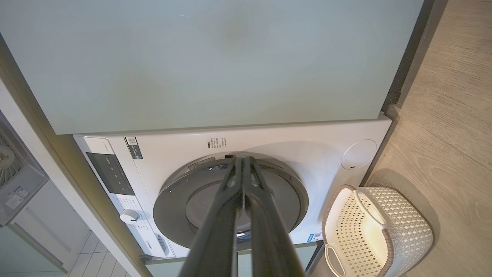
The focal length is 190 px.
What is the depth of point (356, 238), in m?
0.636
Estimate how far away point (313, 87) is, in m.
0.411
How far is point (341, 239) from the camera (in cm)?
63.8
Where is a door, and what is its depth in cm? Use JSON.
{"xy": [185, 192], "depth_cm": 51.1}
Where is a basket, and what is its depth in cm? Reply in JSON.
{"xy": [407, 231], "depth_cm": 39.8}
